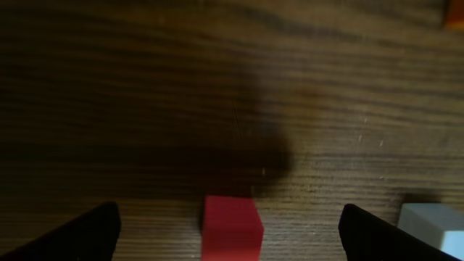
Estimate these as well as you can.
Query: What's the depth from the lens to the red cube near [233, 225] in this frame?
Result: 10.6 cm
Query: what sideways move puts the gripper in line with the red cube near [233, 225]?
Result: right: 0.2 cm
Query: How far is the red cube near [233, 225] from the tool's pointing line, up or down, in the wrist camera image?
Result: down: 1.0 cm
